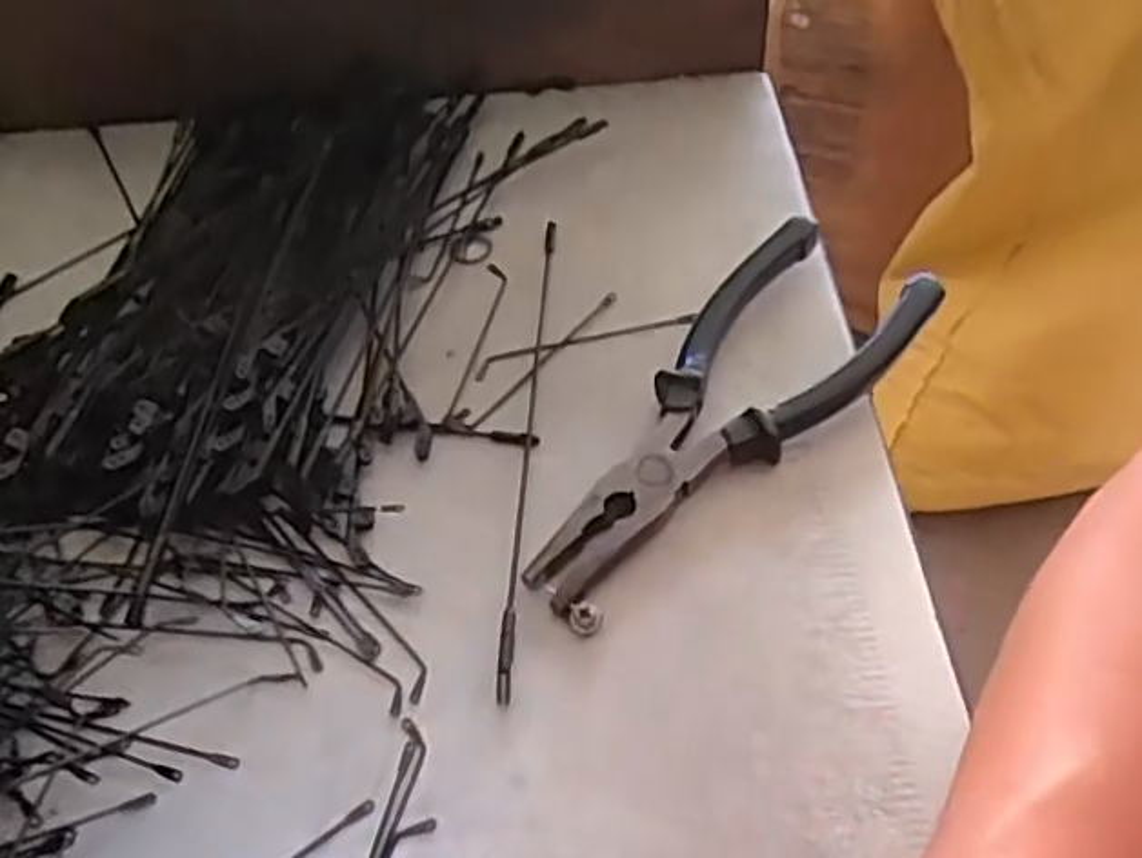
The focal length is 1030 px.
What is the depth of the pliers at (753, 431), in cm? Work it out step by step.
Edge pixels: (522, 582), (938, 280)
Actual span across the view ≈ 17.6 cm
Span in pixels = √((938 - 522)² + (582 - 280)²) = 514 px
Distance from the camera = focal length × actual span / span in pixels = 1030 × 17.6 / 514 = 35.3 cm
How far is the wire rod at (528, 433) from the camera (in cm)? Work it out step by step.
Edge pixels: (549, 219), (500, 704)
Actual span across the view ≈ 17.0 cm
Span in pixels = √((549 - 500)² + (704 - 219)²) = 487 px
Distance from the camera = focal length × actual span / span in pixels = 1030 × 17.0 / 487 = 36.0 cm
